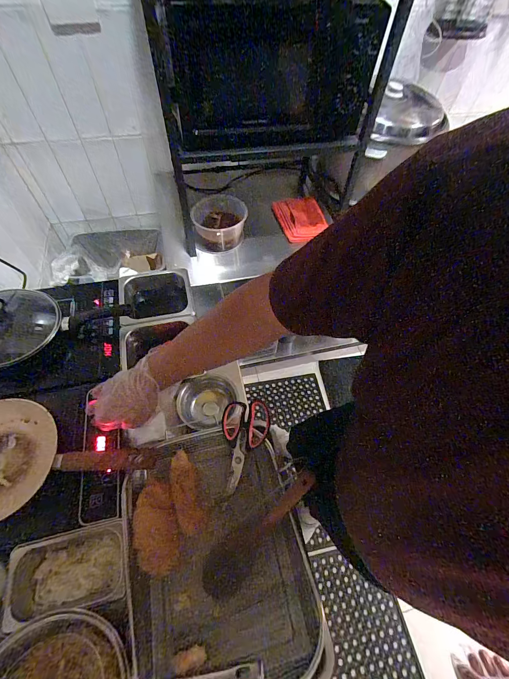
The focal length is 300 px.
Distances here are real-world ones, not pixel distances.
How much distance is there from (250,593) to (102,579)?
246 millimetres

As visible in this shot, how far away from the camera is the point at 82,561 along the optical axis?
1.674 ft

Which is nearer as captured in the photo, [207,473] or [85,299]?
[207,473]

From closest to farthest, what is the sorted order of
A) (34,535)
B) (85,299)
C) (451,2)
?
(34,535)
(85,299)
(451,2)

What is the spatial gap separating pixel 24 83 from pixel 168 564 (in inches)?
55.53

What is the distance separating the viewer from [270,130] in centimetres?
71.0

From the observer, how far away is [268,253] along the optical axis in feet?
3.194

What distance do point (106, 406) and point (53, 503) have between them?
184 millimetres

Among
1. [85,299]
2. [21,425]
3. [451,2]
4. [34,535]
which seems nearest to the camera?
[34,535]

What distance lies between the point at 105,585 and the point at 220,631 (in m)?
0.197

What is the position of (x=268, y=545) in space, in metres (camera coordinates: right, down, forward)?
(0.027, 0.382, 0.561)

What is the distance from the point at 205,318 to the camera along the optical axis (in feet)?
1.712

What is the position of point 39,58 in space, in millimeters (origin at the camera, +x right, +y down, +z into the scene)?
(-665, -871, 938)

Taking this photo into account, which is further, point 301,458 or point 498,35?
point 498,35

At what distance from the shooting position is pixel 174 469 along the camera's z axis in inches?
22.54

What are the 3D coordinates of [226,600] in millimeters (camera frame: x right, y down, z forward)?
(-47, 437, 506)

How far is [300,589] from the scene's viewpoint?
1.718 ft

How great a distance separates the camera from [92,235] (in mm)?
1414

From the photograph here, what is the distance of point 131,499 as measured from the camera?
52.8cm

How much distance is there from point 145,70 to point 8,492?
132.8 cm

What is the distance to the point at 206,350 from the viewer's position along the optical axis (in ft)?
1.736

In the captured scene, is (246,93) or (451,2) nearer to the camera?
(246,93)

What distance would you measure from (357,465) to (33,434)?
58.6 centimetres
